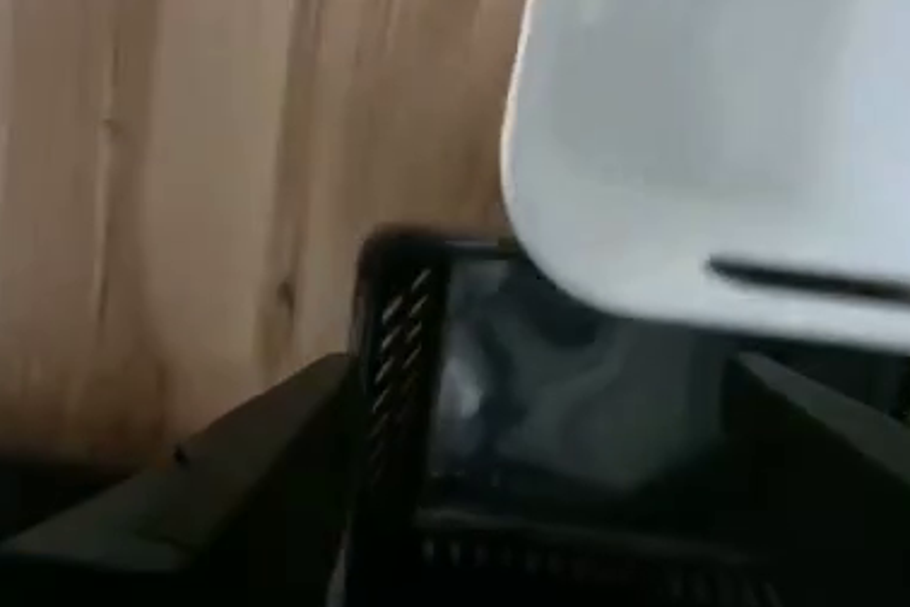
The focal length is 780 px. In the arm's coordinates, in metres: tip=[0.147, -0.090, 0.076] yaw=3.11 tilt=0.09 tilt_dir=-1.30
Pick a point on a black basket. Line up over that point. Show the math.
Black basket: at (492, 598)
Going straight down, the gripper lands at: (534, 232)
Offset right in the picture ~ -0.011 m
Offset up in the picture ~ -0.103 m
Picture right, in the arm's axes = (cos(yaw), sin(yaw)) = (cos(3.11), sin(3.11)) = (-1.000, 0.032)
Picture up, in the arm's axes = (-sin(yaw), cos(yaw)) = (-0.032, -1.000)
Move = offset right * picture right + offset up * picture up = -0.011 * (-1.000, 0.032) + (-0.103) * (-0.032, -1.000) = (0.014, 0.103) m
Target = tip + move = (0.147, -0.090) + (0.014, 0.103) = (0.161, 0.013) m
Distance to move = sqrt(0.014**2 + 0.103**2) = 0.104 m
Already lined up (within 0.02 m)? 0.104 >= 0.02, so no
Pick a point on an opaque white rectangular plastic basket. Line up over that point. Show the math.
Opaque white rectangular plastic basket: at (877, 119)
Going straight down, the gripper lands at: (534, 232)
Offset right in the picture ~ 0.087 m
Offset up in the picture ~ 0.030 m
Picture right, in the arm's axes = (cos(yaw), sin(yaw)) = (cos(3.11), sin(3.11)) = (-1.000, 0.032)
Picture up, in the arm's axes = (-sin(yaw), cos(yaw)) = (-0.032, -1.000)
Move = offset right * picture right + offset up * picture up = 0.087 * (-1.000, 0.032) + 0.030 * (-0.032, -1.000) = (-0.088, -0.027) m
Target = tip + move = (0.147, -0.090) + (-0.088, -0.027) = (0.059, -0.117) m
Distance to move = sqrt((-0.088)**2 + (-0.027)**2) = 0.092 m
Already lined up (within 0.02 m)? 0.092 >= 0.02, so no
